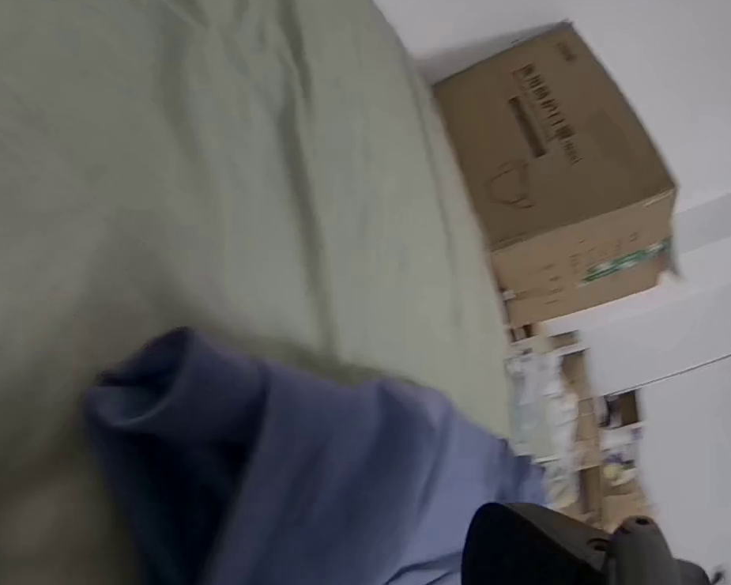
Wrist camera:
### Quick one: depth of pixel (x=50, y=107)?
Pixel (x=50, y=107) sits about 0.110 m away.

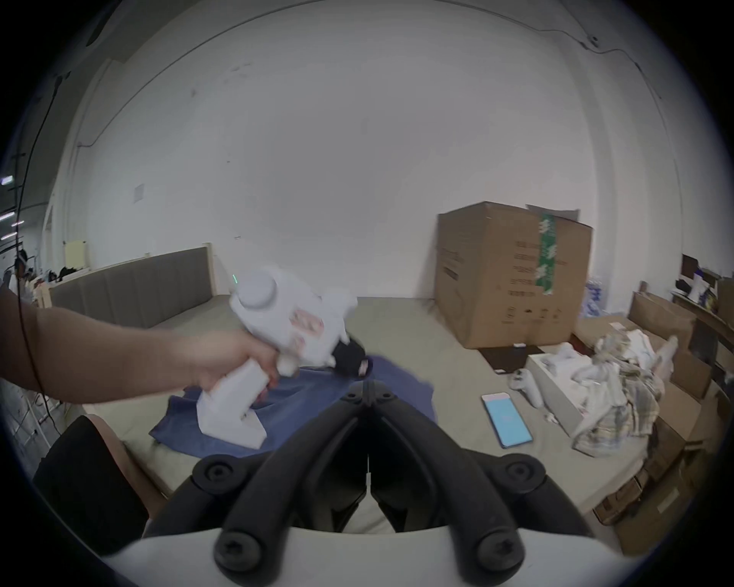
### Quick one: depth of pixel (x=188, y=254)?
Pixel (x=188, y=254) sits about 1.063 m away.

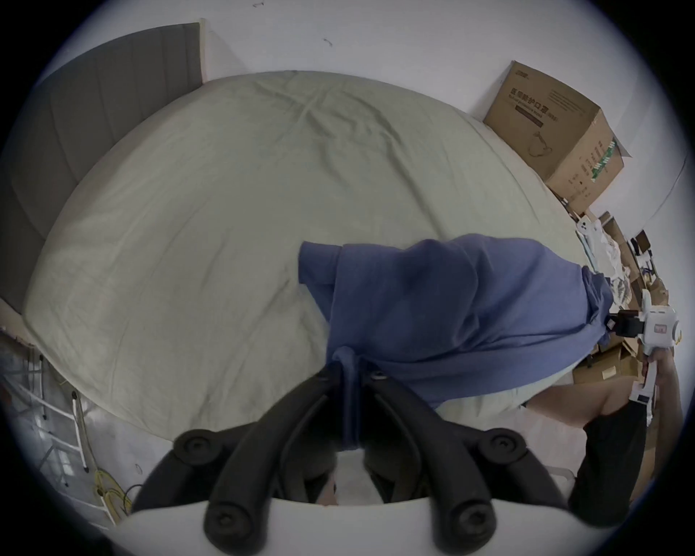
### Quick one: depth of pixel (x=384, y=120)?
Pixel (x=384, y=120) sits about 0.320 m away.

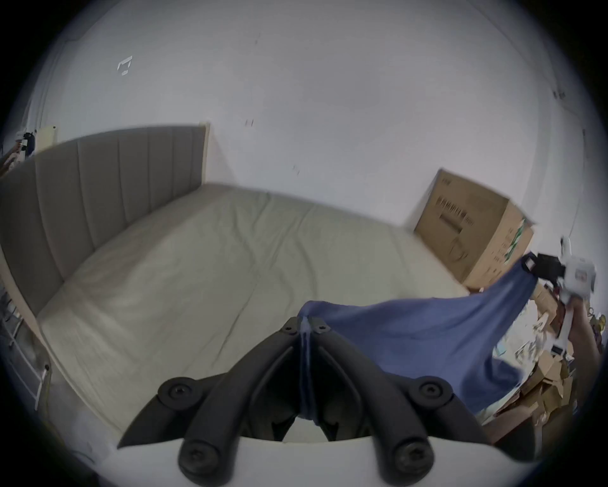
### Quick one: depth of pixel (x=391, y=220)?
Pixel (x=391, y=220) sits about 1.175 m away.

